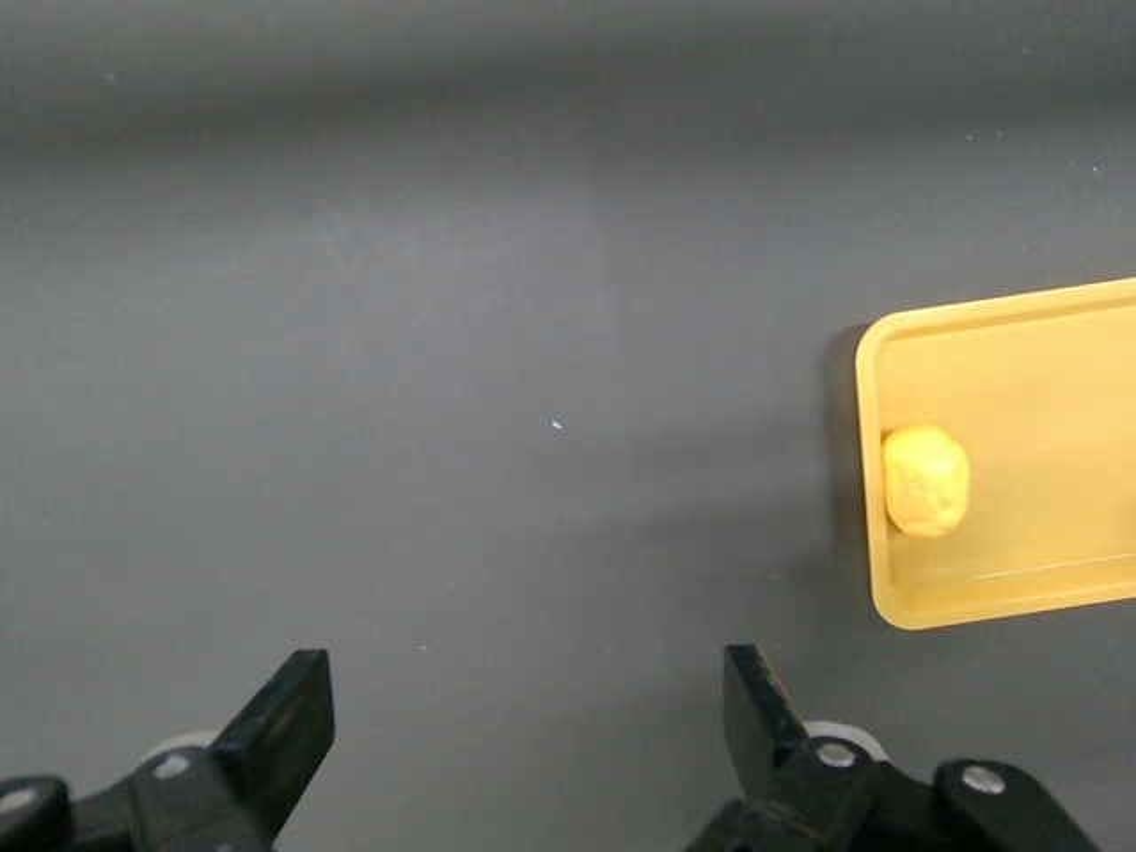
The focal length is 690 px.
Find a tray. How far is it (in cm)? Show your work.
Position in the image: (1026, 377)
Opposite edges: (994, 298), (1014, 612)
Size in the image = √((1014 - 994)² + (612 - 298)²) = 315 px
Actual size ≈ 25.7 cm
Depth = focal length × actual size / size in the image = 690 × 25.7 / 315 = 56.3 cm
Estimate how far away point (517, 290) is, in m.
0.55
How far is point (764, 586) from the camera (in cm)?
58.8
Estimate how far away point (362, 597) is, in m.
0.58
